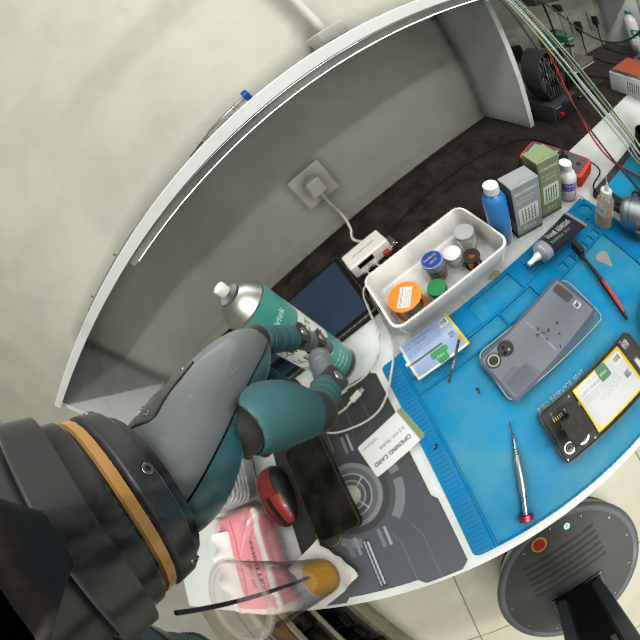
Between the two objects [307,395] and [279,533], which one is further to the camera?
[279,533]

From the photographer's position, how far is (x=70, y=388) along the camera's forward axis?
1.600 feet

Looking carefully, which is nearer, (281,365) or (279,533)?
(279,533)

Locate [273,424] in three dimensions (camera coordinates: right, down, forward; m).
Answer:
(-0.017, 0.037, 0.094)

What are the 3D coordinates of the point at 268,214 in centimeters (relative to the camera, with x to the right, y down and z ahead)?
(-11.3, -23.1, 57.5)

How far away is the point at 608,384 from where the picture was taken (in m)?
0.185

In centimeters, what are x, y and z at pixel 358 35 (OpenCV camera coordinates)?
(4.7, -34.5, 20.9)

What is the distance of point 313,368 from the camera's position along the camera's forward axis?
17.0 cm

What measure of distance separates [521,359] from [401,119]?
1.804 feet

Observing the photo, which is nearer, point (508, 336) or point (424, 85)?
point (508, 336)

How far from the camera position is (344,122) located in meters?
0.478

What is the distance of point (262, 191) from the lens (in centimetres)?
53.6

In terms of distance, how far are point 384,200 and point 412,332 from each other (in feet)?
1.165

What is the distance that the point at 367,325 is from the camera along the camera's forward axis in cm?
46.1

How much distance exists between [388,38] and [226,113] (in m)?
0.419

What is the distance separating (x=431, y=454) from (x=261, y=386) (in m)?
0.288

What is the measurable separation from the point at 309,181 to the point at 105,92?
469 mm

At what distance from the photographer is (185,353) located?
76.1cm

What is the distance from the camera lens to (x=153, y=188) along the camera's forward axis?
1.477 ft

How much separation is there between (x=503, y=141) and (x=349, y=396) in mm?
638

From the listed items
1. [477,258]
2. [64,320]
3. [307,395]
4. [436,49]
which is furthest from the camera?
[64,320]

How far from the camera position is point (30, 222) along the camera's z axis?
0.357 metres

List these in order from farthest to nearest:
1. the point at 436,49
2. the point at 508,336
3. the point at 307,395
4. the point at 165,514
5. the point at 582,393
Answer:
the point at 436,49, the point at 508,336, the point at 582,393, the point at 307,395, the point at 165,514
